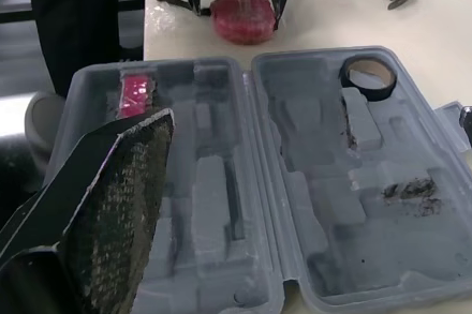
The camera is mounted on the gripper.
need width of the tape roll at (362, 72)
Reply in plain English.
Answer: Best guess: 4 cm.
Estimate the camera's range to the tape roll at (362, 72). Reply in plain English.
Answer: 33 cm from the camera.
